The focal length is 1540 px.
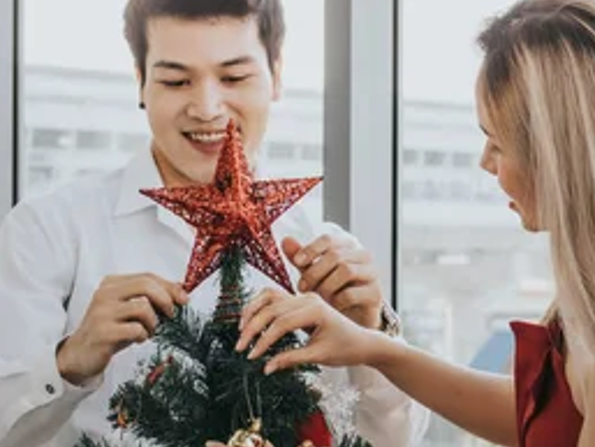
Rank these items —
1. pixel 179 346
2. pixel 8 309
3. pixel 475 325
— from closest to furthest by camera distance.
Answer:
pixel 179 346 → pixel 8 309 → pixel 475 325

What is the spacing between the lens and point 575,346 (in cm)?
164

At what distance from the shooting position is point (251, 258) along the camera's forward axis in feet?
5.50

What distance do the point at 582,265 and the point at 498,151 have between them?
183 mm

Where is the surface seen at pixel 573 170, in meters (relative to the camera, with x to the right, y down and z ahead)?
(0.29, -0.05, 1.62)

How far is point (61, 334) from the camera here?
1.95 m

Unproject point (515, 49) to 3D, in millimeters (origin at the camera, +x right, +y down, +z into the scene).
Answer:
(233, -186, 1678)

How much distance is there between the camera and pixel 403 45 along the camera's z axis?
2609 millimetres

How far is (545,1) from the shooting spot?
1.70 m

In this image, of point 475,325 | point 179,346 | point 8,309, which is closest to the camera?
point 179,346

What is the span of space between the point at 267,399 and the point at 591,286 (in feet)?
1.16

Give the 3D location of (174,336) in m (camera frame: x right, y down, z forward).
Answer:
(-0.13, 0.12, 1.57)

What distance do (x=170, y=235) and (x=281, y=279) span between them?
1.40 feet

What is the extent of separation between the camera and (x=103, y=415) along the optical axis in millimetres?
1956

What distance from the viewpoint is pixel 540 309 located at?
2.51m

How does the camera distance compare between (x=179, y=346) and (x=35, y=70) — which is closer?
(x=179, y=346)

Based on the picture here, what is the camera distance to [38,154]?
270cm

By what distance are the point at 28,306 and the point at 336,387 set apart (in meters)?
0.45

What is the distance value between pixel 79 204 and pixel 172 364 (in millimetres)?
567

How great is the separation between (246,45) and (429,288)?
70cm

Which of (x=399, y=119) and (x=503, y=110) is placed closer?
(x=503, y=110)

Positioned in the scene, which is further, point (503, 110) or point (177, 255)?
point (177, 255)

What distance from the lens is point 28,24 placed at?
8.91ft
